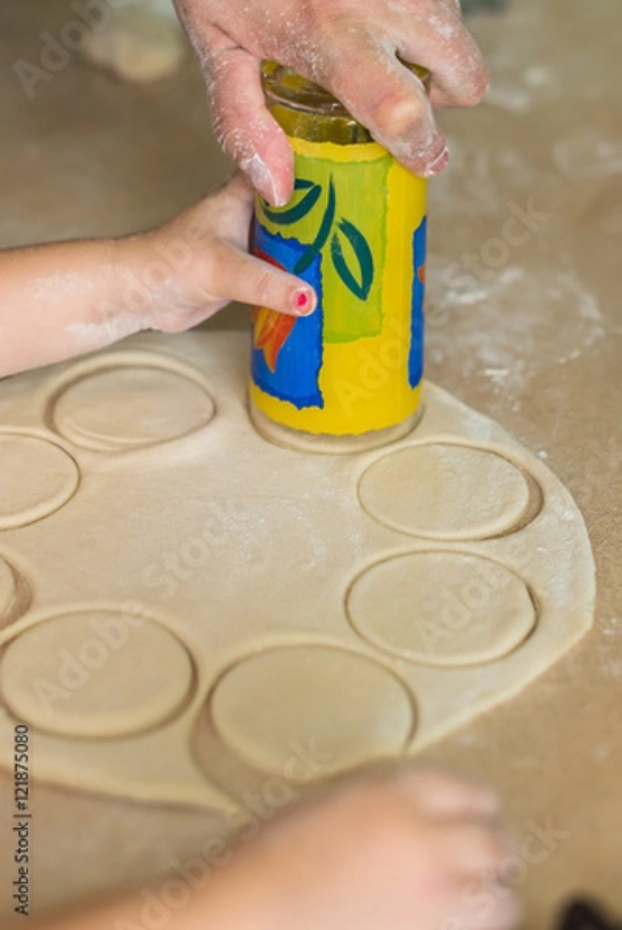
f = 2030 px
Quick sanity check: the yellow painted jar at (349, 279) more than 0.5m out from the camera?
Yes

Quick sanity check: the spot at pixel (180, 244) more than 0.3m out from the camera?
Yes

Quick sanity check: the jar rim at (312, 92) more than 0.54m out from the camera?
Yes

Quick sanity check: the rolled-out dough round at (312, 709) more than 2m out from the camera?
No

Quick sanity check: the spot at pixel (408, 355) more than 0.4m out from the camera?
Yes

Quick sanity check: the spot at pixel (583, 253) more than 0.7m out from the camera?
Yes

